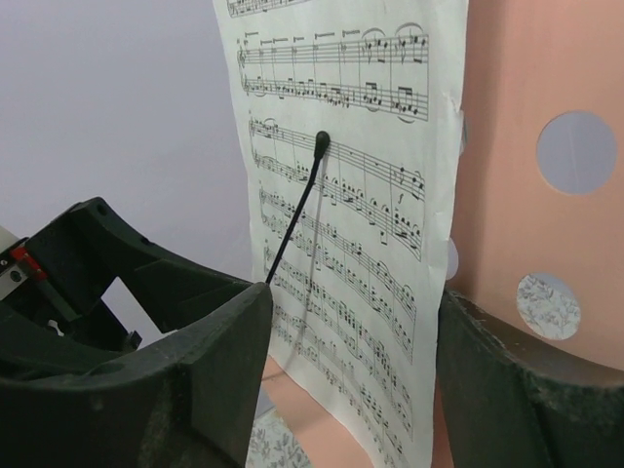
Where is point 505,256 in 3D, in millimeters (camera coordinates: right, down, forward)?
(58, 7, 121)

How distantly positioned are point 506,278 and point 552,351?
0.149 feet

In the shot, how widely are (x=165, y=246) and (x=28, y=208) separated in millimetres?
179

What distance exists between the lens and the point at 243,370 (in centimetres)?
11.2

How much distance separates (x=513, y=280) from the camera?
0.393ft

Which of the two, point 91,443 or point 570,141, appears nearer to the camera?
point 91,443

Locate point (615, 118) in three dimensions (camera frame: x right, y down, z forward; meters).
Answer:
(0.066, -0.025, 0.085)

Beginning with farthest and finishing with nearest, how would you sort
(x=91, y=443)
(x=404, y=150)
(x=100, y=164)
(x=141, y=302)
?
1. (x=100, y=164)
2. (x=141, y=302)
3. (x=404, y=150)
4. (x=91, y=443)

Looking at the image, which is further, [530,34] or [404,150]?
[404,150]

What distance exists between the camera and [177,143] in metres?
0.630

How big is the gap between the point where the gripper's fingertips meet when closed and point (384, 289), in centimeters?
3.1

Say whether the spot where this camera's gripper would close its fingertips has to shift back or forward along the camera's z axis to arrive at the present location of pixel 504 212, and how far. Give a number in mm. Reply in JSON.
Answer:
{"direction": "back", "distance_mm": 32}

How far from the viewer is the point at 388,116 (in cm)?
14.7

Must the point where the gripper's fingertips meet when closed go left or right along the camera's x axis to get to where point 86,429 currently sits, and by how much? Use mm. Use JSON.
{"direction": "left", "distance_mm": 41}

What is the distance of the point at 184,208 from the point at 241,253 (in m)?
0.126

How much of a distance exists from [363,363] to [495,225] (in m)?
0.119

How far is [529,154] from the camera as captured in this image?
0.105 m

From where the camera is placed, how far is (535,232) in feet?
0.359

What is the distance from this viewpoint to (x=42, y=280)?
0.234 m

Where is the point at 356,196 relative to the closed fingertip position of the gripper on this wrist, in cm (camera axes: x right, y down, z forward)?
(0.6, -3.6, 3.3)

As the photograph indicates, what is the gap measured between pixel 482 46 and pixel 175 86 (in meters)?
0.570

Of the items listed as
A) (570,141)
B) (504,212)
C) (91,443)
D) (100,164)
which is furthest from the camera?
(100,164)

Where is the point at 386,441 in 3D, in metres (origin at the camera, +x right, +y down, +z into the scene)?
(0.037, 0.102, 0.203)

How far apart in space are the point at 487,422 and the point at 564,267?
50 mm

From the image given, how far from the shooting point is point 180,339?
0.095 metres

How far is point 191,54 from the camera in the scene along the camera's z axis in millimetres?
601

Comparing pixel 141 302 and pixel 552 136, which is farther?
pixel 141 302
